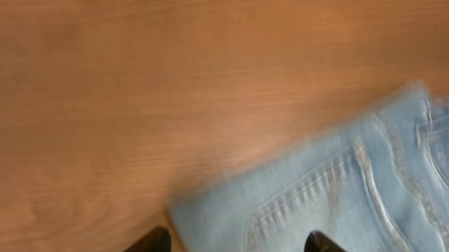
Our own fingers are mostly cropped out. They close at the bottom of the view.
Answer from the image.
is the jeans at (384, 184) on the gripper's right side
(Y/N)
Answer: Y
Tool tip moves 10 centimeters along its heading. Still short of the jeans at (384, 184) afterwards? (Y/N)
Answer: Y
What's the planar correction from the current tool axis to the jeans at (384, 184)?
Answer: 16.1 centimeters right; 9.3 centimeters down
